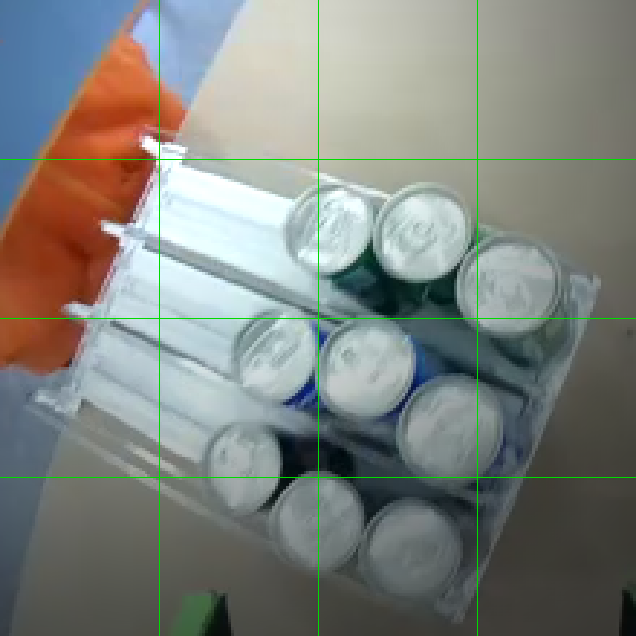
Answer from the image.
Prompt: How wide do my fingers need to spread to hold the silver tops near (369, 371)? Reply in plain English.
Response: To grasp the silver tops near (369, 371), the gripper must open about 0.051 m.

